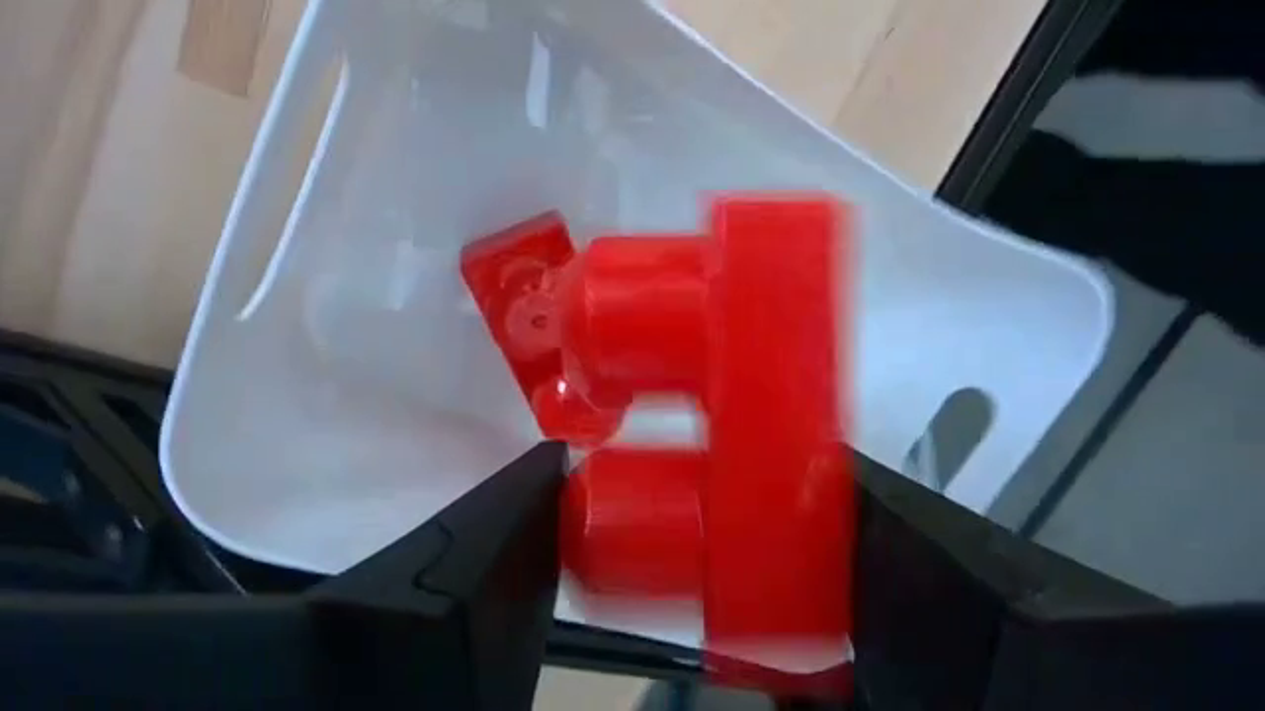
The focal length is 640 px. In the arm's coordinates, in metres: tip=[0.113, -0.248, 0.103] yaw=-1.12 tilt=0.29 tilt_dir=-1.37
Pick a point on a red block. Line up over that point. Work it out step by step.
Red block: at (742, 395)
Where the gripper would land: (695, 472)
Error right in the picture ≈ -0.002 m
Error up in the picture ≈ 0.024 m
Picture right, in the arm's axes = (cos(yaw), sin(yaw)) = (cos(-1.12), sin(-1.12)) = (0.436, -0.900)
Picture up, in the arm's axes = (-sin(yaw), cos(yaw)) = (0.900, 0.436)
Move = error right × picture right + error up × picture up = -0.002 × (0.436, -0.900) + 0.024 × (0.900, 0.436) = (0.021, 0.012) m
Goal = tip + move = (0.113, -0.248) + (0.021, 0.012) = (0.134, -0.236) m
Distance to move = √(0.021² + 0.012²) = 0.024 m
Already lined up (within 0.02 m)? 0.024 ≥ 0.02, so no
